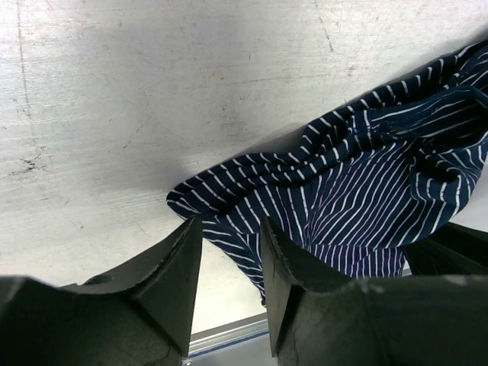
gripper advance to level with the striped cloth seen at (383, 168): 3.3 centimetres
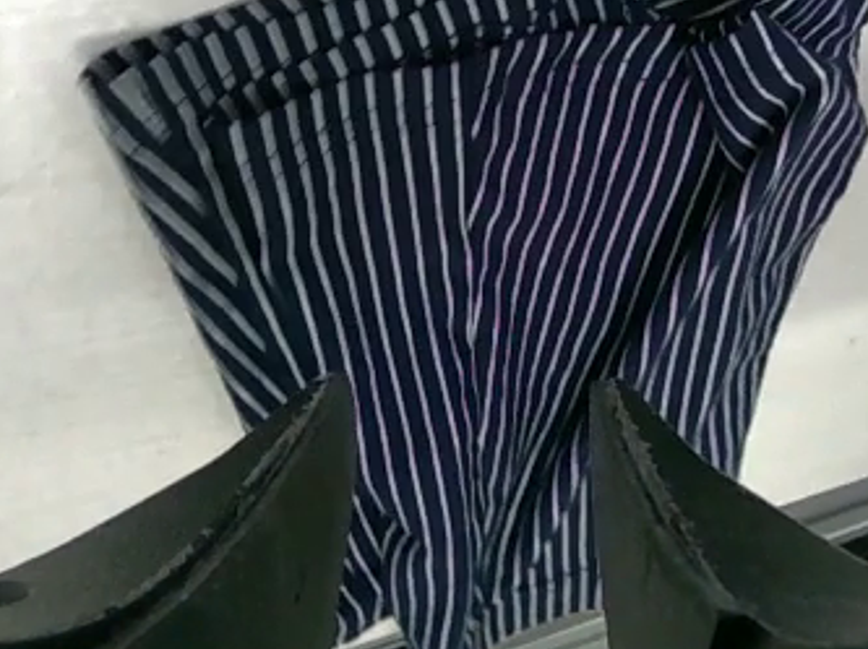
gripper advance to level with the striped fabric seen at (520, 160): 10.3 centimetres
